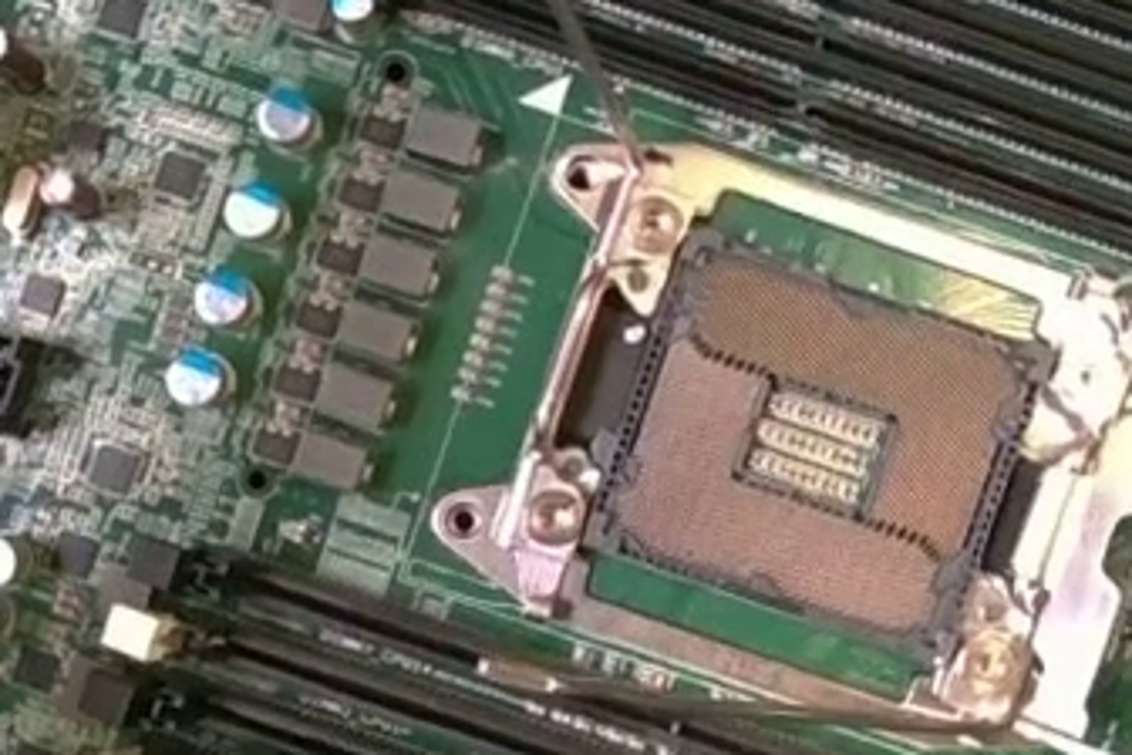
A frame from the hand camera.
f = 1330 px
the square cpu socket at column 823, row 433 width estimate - 5.8 centimeters
